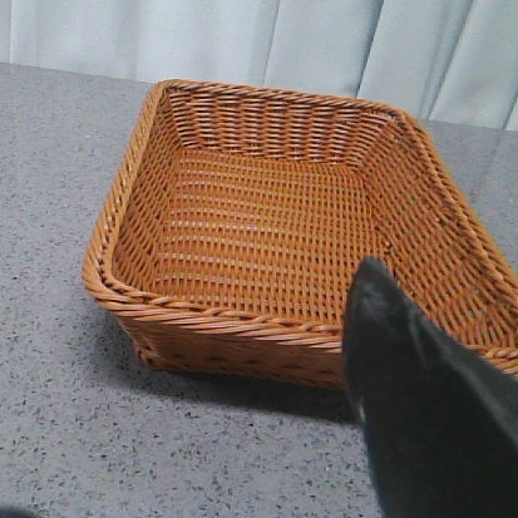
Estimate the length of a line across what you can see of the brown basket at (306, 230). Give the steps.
Physical span ≈ 24.5 cm
Edge pixels: (99, 216), (505, 259)
Span in pixels = √((505 − 99)² + (259 − 216)²) = 408 px
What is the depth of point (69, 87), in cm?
73.1
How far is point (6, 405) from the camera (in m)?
0.320
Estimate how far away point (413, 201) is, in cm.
47.3
